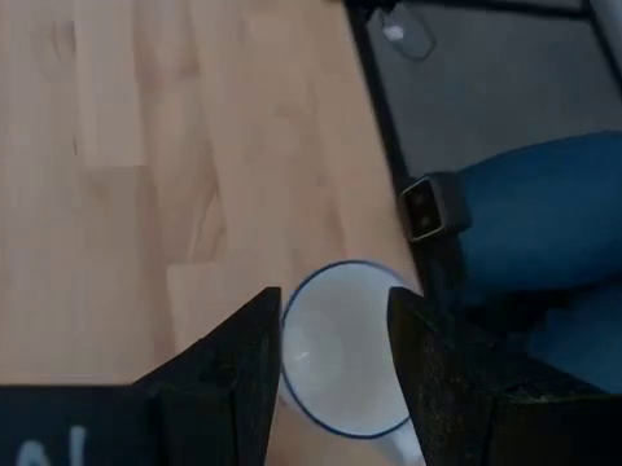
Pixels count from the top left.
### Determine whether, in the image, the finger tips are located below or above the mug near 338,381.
In the image, the finger tips are above the mug near 338,381.

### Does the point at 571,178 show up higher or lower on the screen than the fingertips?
The point at 571,178 is higher in the photo.

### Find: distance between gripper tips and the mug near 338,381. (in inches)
My estimate: 4.4 in.

